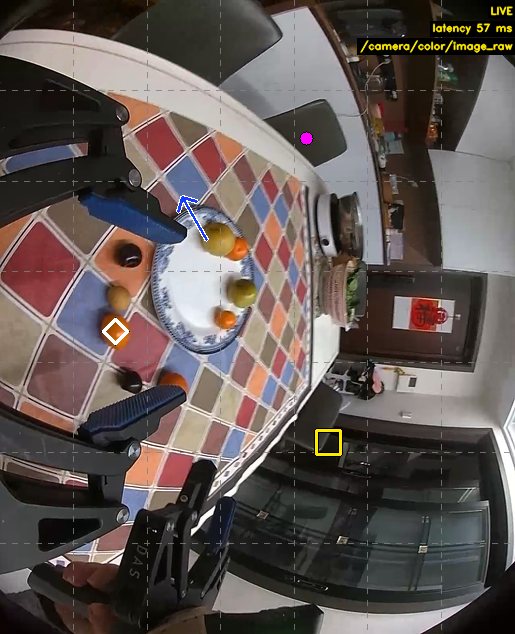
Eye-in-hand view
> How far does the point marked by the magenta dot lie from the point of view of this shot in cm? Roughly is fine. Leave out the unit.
73
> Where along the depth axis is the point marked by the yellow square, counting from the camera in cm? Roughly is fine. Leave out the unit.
190
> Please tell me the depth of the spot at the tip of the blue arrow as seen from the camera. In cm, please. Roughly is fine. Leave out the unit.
31
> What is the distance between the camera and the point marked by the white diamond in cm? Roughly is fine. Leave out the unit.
22
